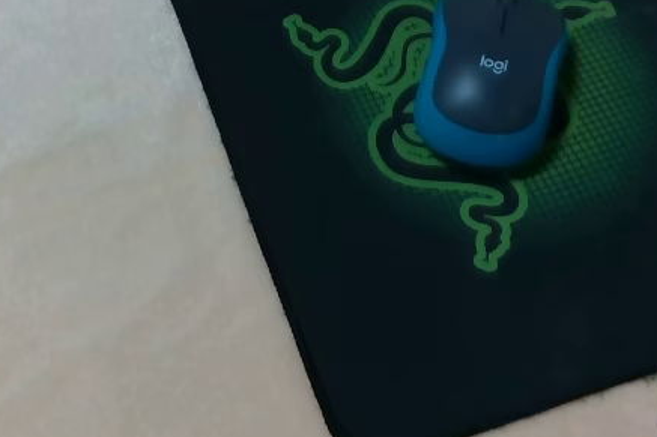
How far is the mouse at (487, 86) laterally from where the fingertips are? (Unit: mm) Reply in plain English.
My estimate is 92mm to the right.
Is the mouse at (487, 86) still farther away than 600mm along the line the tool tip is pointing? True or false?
False.
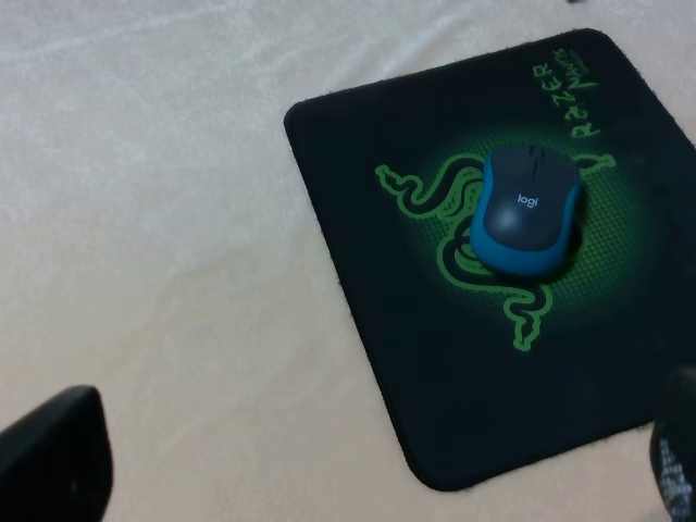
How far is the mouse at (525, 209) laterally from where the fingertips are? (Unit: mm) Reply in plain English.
My estimate is 94mm to the right.
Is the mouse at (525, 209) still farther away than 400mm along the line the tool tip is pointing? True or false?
False.
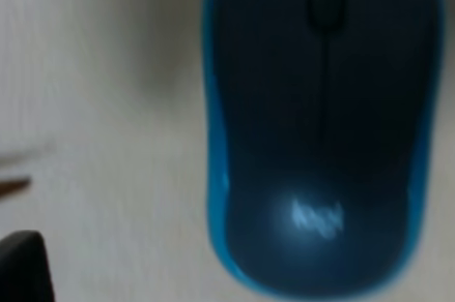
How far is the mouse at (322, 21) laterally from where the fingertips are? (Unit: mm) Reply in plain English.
My estimate is 6mm to the right.
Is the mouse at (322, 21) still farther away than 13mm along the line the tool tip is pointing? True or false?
True.
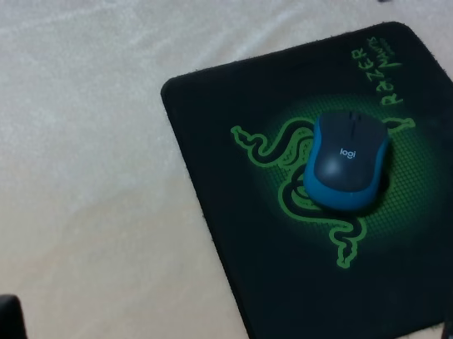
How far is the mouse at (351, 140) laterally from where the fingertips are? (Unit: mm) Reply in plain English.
My estimate is 100mm to the right.
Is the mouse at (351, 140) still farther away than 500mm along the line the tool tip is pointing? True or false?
False.
